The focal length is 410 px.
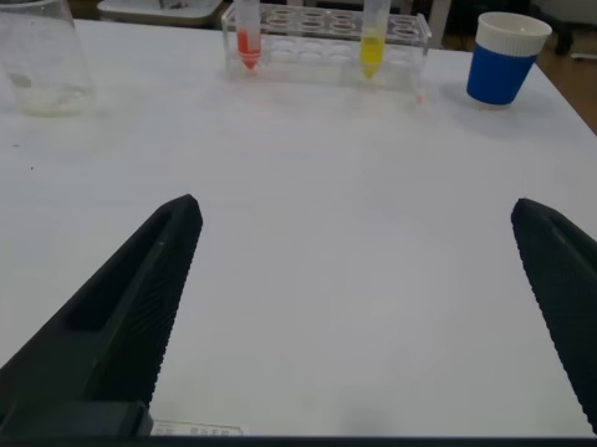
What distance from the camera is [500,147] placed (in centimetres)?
41.5

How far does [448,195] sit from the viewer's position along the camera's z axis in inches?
14.03

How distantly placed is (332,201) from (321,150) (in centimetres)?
8.0

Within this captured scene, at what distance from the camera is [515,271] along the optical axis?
0.955ft

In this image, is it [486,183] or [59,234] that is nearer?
[59,234]

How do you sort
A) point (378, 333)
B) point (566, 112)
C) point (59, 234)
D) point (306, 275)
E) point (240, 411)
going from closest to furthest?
point (240, 411)
point (378, 333)
point (306, 275)
point (59, 234)
point (566, 112)

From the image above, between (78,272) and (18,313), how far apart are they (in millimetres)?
42

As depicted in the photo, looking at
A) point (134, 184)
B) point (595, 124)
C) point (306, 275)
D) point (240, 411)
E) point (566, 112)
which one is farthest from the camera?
point (595, 124)

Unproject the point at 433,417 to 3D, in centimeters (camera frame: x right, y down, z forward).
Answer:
(7.5, 10.8, 21.7)

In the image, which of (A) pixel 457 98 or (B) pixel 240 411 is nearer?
(B) pixel 240 411

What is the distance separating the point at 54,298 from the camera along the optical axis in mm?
274

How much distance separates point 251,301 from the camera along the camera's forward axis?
274 mm

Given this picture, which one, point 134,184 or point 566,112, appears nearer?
point 134,184

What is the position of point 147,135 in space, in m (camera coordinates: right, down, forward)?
(-0.152, -0.088, 0.419)

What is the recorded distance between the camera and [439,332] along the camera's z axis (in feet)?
0.838

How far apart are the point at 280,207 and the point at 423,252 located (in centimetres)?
12.2

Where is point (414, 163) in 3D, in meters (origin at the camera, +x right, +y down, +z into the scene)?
(0.115, -0.059, 0.392)

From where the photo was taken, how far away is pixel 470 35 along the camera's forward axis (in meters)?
2.845

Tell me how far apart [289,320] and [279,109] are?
280 mm

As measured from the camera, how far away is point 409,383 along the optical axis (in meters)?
0.231

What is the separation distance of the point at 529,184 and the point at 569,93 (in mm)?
2338

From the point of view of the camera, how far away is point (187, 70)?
1.759 feet

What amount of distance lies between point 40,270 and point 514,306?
331 mm
